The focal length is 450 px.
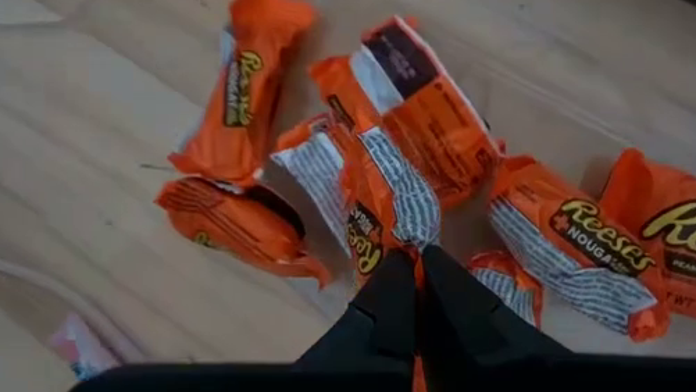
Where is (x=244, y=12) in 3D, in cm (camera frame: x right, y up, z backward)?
(-4.2, 7.3, -18.0)

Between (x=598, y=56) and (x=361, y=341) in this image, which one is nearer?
(x=361, y=341)

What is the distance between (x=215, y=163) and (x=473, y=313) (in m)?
0.12

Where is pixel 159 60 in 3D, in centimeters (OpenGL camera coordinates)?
(-8.9, 6.4, -21.3)

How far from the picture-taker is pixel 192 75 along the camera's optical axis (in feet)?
0.69

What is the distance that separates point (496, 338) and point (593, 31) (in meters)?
0.15

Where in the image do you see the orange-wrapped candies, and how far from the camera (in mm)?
[245, 83], 172 mm

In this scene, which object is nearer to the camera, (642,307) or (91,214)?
(642,307)

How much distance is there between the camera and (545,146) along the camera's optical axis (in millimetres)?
171

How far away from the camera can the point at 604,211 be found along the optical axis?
0.475ft

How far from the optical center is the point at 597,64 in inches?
6.55

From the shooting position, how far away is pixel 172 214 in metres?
0.17

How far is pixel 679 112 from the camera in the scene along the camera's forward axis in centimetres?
15.9

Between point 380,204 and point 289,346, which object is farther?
point 289,346

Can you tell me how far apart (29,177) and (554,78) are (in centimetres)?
25.1

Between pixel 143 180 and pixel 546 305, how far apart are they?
0.18m

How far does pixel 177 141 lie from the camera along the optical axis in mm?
210

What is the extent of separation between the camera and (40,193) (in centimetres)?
22.9
